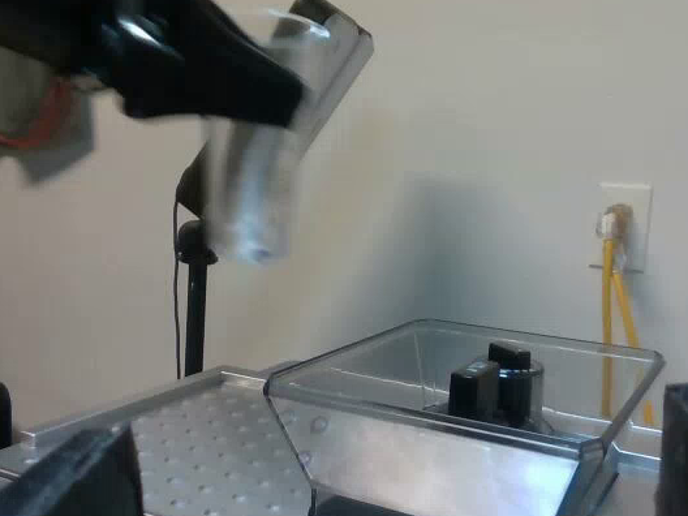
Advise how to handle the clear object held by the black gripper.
Grip it gently but securely and keep it upright so it doesn't slip or get crushed.
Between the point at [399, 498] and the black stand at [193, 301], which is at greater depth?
the black stand at [193, 301]
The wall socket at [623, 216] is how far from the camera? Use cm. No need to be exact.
109 cm
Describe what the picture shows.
A black gripper holds a blurry clear cup-like object above a dimpled metal surface, next to a transparent bin with dark items inside, with yellow cords plugged into the wall behind.
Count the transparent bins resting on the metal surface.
One bin
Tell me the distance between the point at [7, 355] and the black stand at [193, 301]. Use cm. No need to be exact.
98 cm
